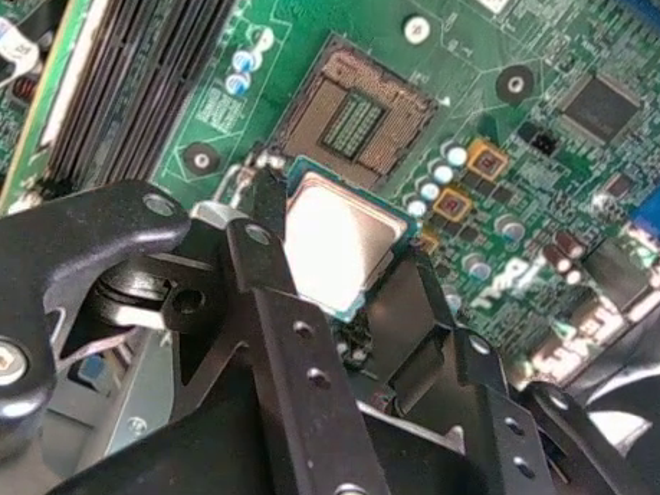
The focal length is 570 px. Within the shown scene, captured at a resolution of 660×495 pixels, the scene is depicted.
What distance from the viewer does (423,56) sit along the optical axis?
0.183 m

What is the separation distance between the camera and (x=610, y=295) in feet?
0.660

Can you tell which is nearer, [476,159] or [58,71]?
[58,71]

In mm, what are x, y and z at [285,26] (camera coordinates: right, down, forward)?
(-14, -68, 177)

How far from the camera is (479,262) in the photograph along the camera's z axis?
214 millimetres

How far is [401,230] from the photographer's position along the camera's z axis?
151 millimetres

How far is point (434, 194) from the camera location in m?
0.198

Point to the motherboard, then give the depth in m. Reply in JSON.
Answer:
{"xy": [526, 19], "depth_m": 0.179}

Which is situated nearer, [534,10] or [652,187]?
[534,10]

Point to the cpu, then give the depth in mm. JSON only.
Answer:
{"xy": [338, 233], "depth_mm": 149}

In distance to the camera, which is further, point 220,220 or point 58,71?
point 58,71

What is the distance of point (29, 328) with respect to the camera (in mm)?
68

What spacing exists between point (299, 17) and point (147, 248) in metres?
0.107

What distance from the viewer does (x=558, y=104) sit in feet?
0.629

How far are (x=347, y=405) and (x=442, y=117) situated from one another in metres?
0.136

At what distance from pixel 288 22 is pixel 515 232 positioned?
105 millimetres

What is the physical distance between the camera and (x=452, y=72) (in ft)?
0.610

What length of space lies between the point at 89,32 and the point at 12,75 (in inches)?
1.57

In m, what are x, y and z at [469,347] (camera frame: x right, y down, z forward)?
(0.029, 0.021, 0.120)
